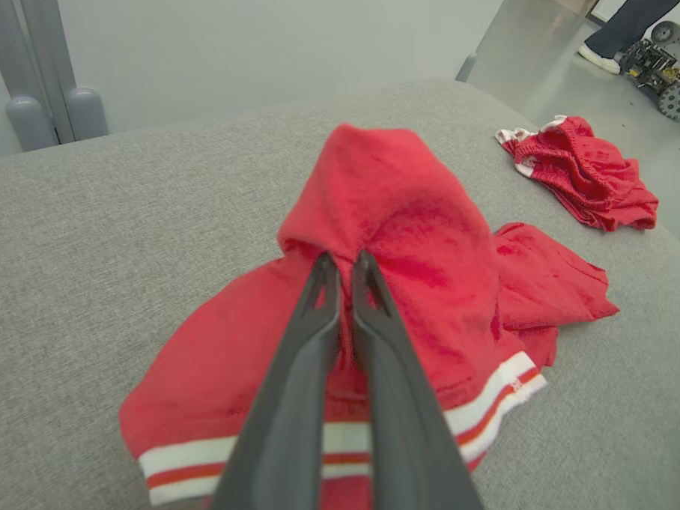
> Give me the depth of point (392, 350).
about 7.1 cm
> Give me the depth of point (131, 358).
about 16.8 cm
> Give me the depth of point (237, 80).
about 60.4 cm
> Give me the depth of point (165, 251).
about 20.8 cm
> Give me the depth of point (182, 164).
about 26.0 cm
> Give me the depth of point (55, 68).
about 42.6 cm
